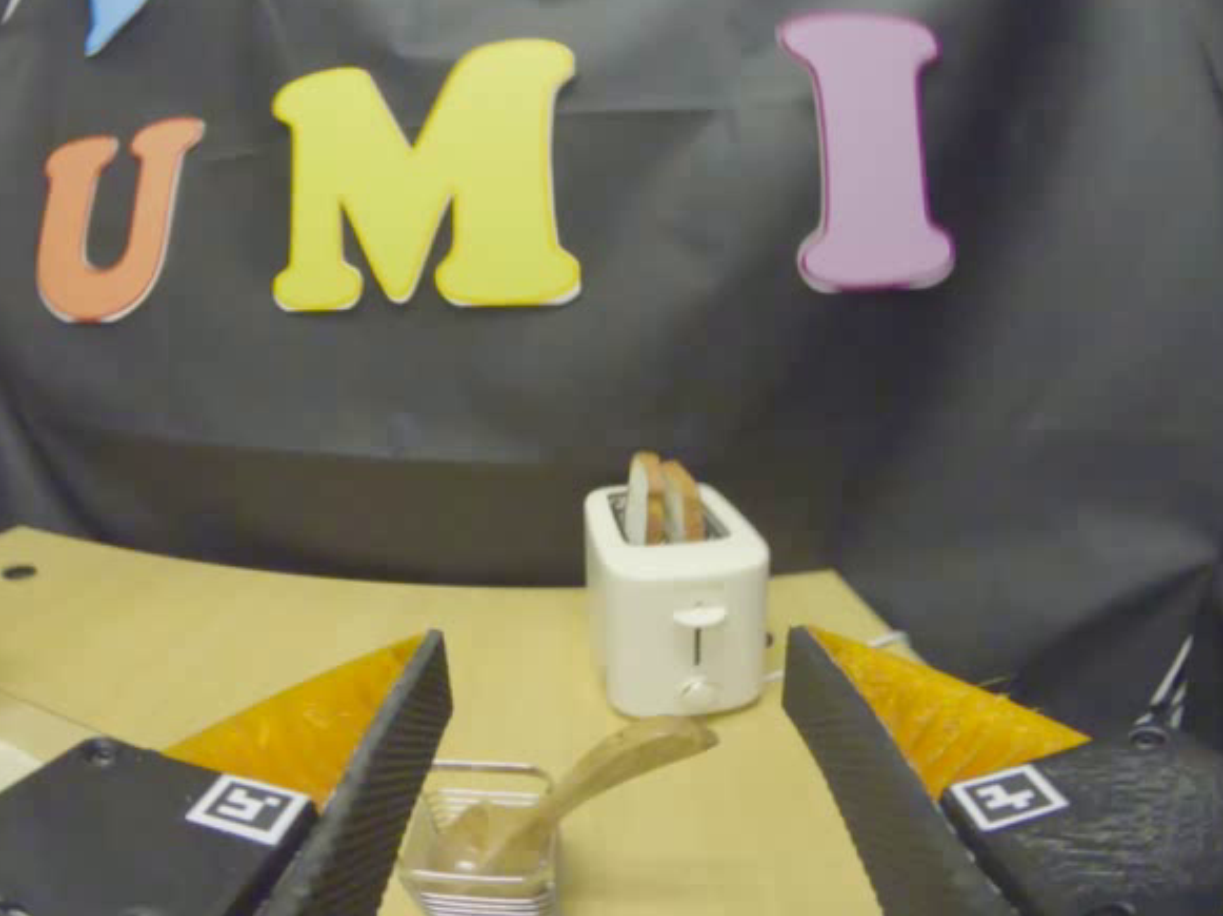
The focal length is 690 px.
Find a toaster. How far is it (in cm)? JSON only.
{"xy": [676, 601], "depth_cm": 45.8}
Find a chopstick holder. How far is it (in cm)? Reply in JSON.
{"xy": [485, 851], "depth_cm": 24.0}
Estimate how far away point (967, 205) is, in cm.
60.4
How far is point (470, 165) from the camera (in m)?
0.683
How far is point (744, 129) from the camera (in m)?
0.631
